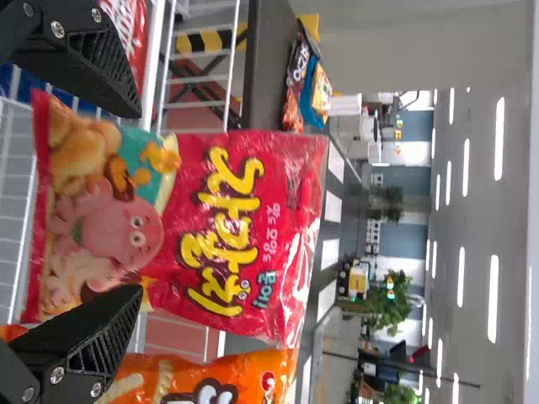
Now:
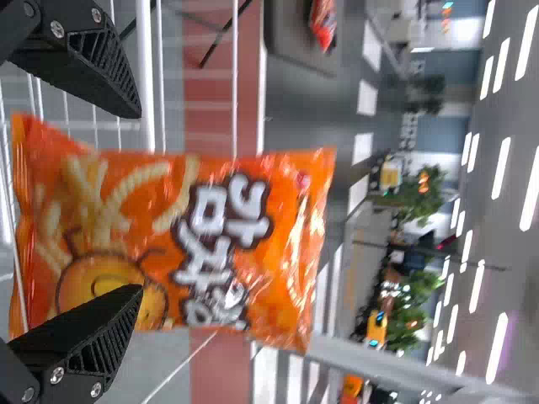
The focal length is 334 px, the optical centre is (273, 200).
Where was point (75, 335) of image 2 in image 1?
on the gripper
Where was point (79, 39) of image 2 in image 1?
on the gripper
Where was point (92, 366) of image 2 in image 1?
on the gripper
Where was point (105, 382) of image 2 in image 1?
on the gripper
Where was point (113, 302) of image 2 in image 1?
on the gripper
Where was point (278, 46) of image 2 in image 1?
hidden
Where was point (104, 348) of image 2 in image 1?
on the gripper
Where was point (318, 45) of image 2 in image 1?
hidden
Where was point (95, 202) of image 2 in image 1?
out of view
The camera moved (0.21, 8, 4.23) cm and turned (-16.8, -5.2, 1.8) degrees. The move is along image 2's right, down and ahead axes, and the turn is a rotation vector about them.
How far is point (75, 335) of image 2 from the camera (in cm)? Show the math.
Same point in image 1: it moves with the camera, so can't triangulate
Depth ≈ 11.1 cm
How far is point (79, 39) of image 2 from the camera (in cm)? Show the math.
Same point in image 1: it moves with the camera, so can't triangulate
Depth ≈ 10.6 cm
